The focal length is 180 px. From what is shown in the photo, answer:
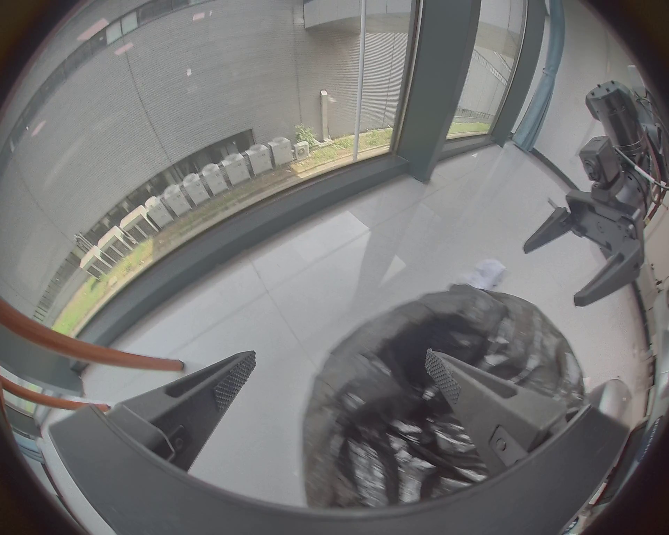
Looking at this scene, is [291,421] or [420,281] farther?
[420,281]

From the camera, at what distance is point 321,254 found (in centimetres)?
43.3

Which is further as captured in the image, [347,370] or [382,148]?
[382,148]

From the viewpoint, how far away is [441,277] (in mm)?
407

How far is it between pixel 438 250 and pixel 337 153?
15.83 inches

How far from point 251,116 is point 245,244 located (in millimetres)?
289

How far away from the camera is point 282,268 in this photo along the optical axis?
0.411m

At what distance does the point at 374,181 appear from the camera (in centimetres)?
55.8

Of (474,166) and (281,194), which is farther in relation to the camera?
(474,166)

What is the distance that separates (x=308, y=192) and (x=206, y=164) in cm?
26.4

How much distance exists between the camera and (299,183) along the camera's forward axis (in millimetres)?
482

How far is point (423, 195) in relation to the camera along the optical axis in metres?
0.569

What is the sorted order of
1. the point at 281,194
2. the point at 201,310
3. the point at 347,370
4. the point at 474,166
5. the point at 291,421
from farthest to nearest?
the point at 474,166 > the point at 281,194 > the point at 201,310 > the point at 291,421 > the point at 347,370

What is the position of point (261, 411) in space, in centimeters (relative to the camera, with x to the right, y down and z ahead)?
(-13.2, 25.8, 25.9)

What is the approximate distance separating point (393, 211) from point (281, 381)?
1.697 ft

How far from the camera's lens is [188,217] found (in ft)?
1.118

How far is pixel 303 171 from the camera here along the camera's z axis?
0.465 meters

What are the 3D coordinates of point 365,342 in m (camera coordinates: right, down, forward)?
(0.021, 0.049, 0.113)

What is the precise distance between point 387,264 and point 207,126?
0.481m

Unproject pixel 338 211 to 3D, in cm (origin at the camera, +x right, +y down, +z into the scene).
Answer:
(1.3, -16.2, 51.0)

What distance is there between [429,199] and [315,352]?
1.932 feet

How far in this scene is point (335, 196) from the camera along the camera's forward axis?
502 mm

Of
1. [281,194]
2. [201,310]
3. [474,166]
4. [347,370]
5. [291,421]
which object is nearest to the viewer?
[347,370]
